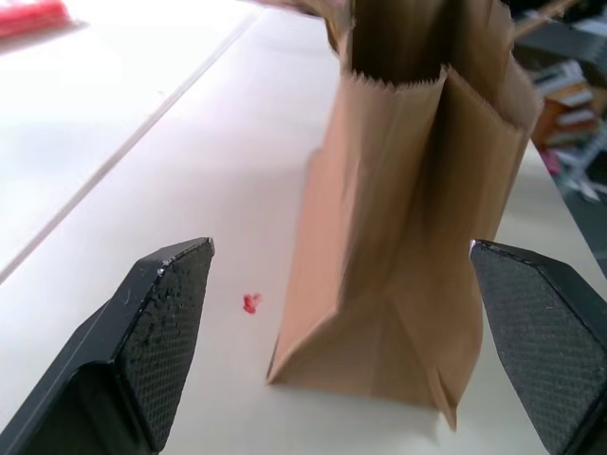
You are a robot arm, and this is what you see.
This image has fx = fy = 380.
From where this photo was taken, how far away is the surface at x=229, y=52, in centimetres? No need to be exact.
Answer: Maybe 46 cm.
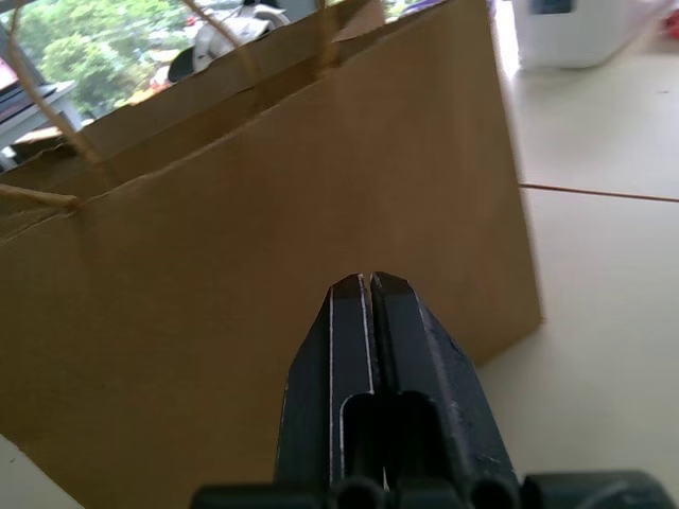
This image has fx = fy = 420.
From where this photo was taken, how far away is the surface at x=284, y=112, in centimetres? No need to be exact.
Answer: Maybe 11 cm.
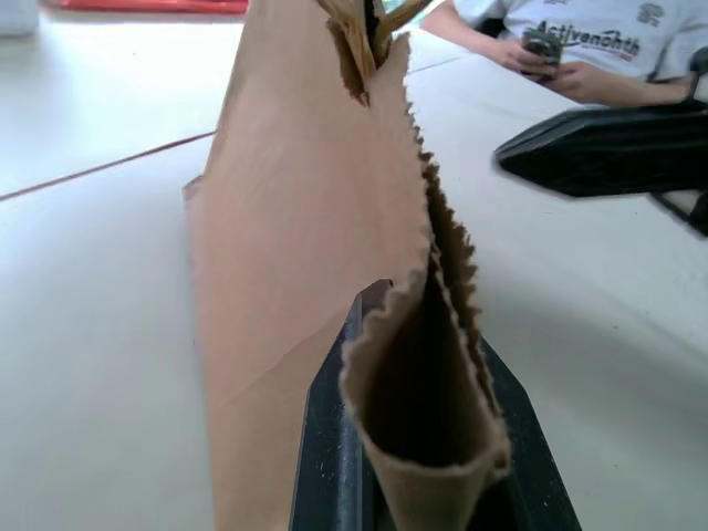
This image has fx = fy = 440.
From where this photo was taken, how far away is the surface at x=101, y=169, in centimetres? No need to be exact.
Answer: Maybe 25 cm.
